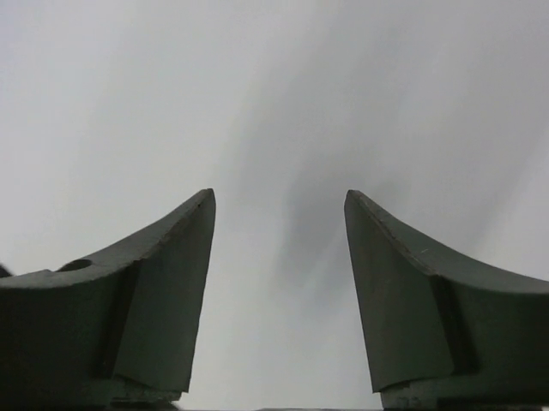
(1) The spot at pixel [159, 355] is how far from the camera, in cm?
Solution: 8.9
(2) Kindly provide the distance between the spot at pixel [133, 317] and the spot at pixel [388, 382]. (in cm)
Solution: 7.5
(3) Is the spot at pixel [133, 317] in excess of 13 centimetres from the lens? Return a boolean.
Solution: false
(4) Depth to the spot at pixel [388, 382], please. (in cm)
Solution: 9.6
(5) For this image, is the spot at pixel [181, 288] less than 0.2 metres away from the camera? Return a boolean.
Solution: true
